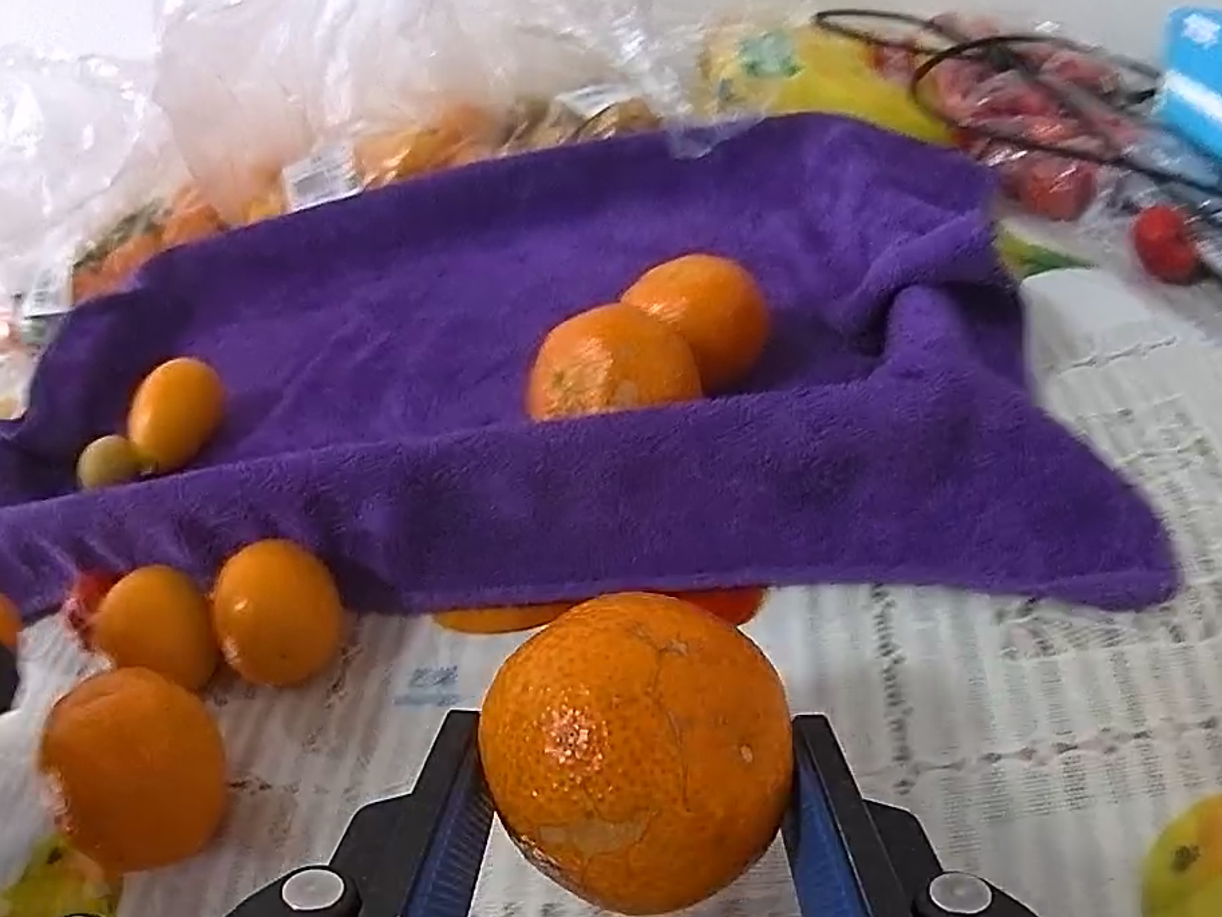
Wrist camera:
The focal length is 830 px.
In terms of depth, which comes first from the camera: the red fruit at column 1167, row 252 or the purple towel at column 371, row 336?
the red fruit
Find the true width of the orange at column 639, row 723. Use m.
~0.040 metres
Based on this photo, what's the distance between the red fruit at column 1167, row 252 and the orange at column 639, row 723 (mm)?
~257 millimetres
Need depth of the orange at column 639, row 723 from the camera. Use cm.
~9.7 centimetres
